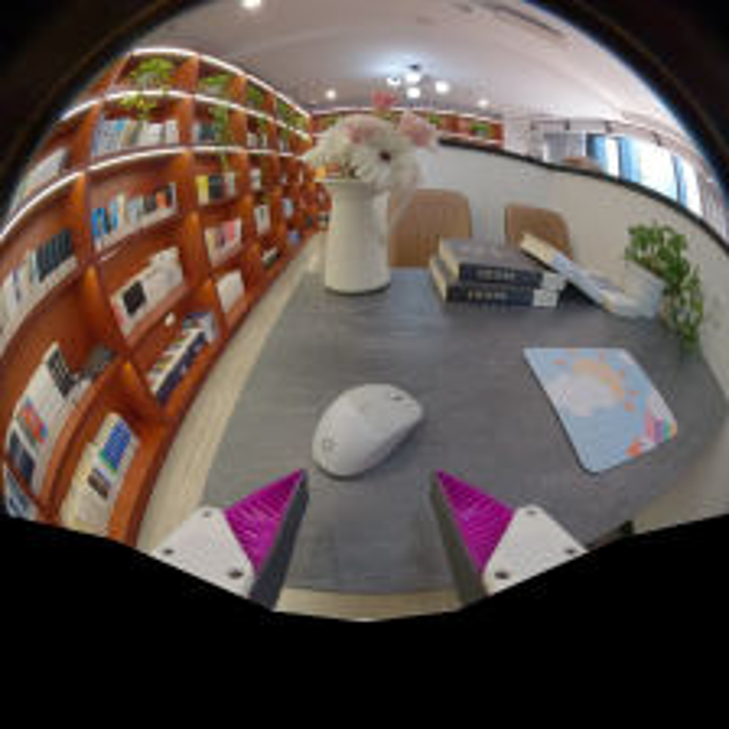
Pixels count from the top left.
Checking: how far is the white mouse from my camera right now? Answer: approx. 8.8 inches
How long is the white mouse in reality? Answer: approx. 3.8 inches
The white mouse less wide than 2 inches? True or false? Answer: false
